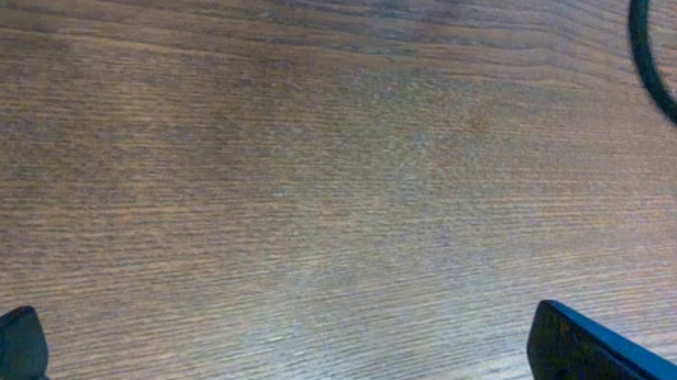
Input: For this image, determine the depth of the spot at (274, 74). Roughly is fine.
Output: approx. 18 centimetres
Input: Ranking the spot at (523, 211) and the spot at (223, 127) by distance from the camera, which comes out farther?
Output: the spot at (523, 211)
Input: From the camera, how far is the spot at (99, 158)? Roughly is fine.
Output: approx. 15 centimetres
Input: What's the camera depth reading for the spot at (108, 14)? Roughly is fine.
Output: approx. 15 centimetres
Input: I need to know: is the spot at (627, 194) over 52 centimetres from the camera? Write 1 for yes and 0 for no.
Output: 0
